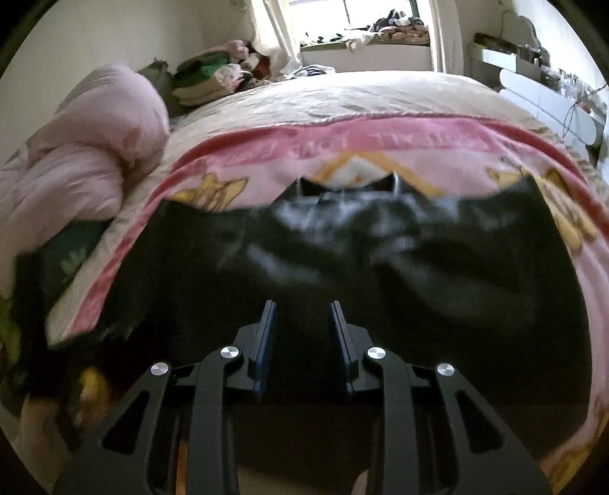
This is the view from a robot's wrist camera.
estimated depth of pixel x=294, y=128	19 inches
pixel x=177, y=347 to pixel x=266, y=110 straight line	34 inches
distance from pixel x=184, y=256 to pixel x=261, y=114	29 inches
pixel x=177, y=347 camera depth	5 inches
pixel x=305, y=61 camera depth	75 inches
sensor-to-pixel x=261, y=114 distance	29 inches
